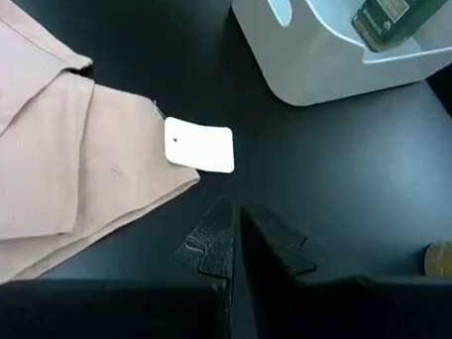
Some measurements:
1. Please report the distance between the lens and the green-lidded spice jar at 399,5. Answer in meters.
Somewhere near 0.257 m.
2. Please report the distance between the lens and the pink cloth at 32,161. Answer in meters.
Somewhere near 0.182 m.
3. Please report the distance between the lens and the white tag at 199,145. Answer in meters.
Somewhere near 0.219 m.
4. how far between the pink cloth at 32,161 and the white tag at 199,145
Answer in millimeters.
Somewhere around 101 mm.
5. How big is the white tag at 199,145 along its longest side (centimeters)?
Roughly 4.8 cm at its longest.
